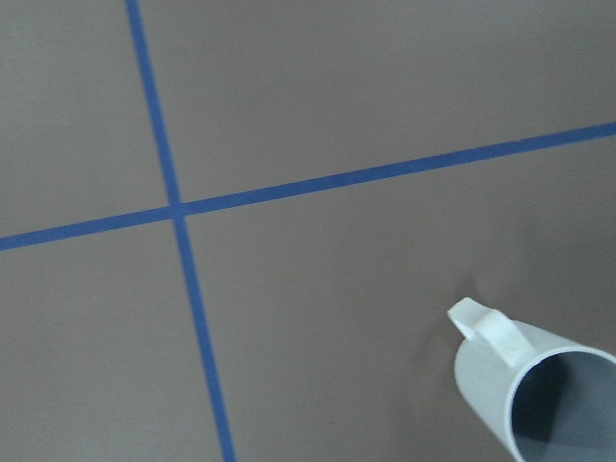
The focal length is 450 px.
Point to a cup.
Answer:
[539, 385]

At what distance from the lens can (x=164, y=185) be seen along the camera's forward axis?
36.2 centimetres

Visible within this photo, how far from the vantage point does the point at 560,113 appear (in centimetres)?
35.9

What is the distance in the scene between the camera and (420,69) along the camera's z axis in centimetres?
36.1

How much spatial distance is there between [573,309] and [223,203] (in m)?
0.293

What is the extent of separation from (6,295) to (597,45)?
52.0cm

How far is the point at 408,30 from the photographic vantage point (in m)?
0.361

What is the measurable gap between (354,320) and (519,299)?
13.3 centimetres

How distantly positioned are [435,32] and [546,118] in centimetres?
11.3

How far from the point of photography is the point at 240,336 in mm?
361

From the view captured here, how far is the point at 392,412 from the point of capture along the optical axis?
0.359 metres

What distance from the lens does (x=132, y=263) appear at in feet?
1.187

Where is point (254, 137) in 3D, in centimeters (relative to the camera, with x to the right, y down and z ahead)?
(-4.4, -7.8, 36.1)

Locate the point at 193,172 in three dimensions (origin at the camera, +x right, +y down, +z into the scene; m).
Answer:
(-0.092, -0.049, 0.362)

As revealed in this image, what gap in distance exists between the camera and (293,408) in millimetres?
360
